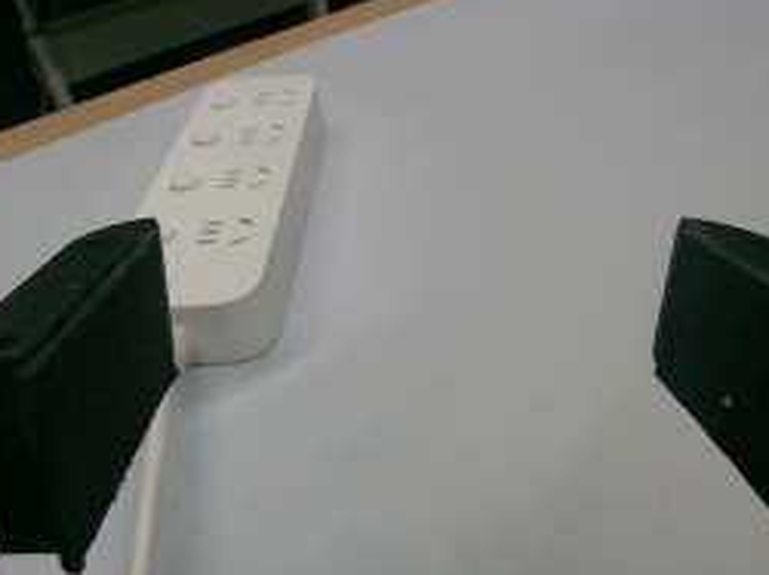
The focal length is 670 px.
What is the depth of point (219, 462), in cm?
22.3
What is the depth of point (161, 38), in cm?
182.6
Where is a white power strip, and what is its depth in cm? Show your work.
Position in the image: (232, 198)
Edges: (145, 198), (304, 232)
Size in the image = √((304 - 145)² + (232 - 198)²) = 163 px
Actual size ≈ 7.5 cm
Distance from the camera = focal length · actual size / size in the image = 670 · 7.5 / 163 = 30.8 cm
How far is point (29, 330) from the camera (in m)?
0.07
